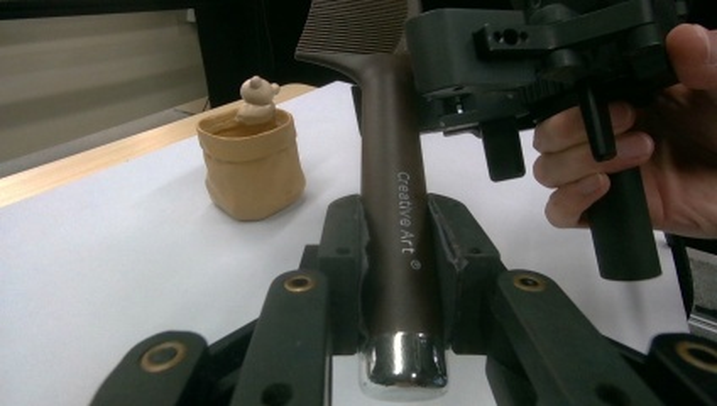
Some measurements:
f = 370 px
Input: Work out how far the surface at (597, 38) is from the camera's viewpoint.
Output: 4.5 inches
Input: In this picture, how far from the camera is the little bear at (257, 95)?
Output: 12.0 inches
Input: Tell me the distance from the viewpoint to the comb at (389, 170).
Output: 3.4 inches
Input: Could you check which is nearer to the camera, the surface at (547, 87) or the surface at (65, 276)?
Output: the surface at (547, 87)
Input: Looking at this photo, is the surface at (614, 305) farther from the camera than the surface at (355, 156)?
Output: no
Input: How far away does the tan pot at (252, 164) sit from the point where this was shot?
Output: 11.1 inches
